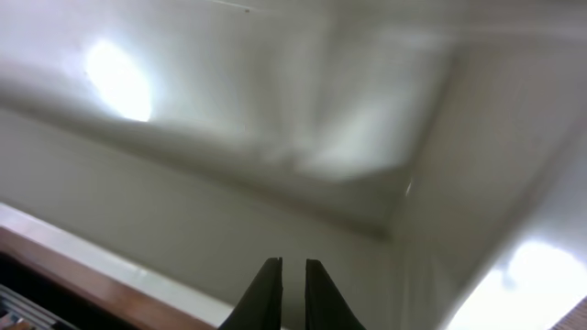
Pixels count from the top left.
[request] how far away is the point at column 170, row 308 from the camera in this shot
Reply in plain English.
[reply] Roughly 22.5 cm.
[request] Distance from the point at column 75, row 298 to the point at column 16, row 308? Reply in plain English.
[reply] Close to 7.5 cm.
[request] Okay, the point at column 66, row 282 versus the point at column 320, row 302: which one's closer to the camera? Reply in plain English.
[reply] Pretty sure it's the point at column 320, row 302.
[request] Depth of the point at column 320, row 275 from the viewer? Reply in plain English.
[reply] The depth is 7.9 cm.
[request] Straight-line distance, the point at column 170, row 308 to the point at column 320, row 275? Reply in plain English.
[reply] Estimated: 19.4 cm.
